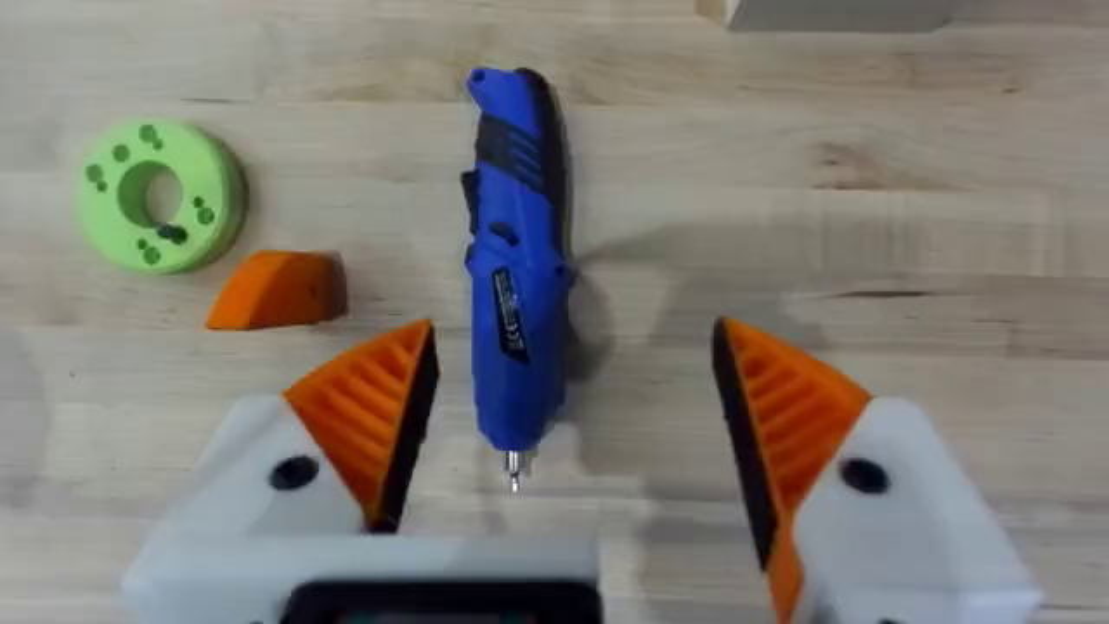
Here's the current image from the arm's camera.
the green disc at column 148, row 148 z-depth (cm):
35.6
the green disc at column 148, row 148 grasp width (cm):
8.8
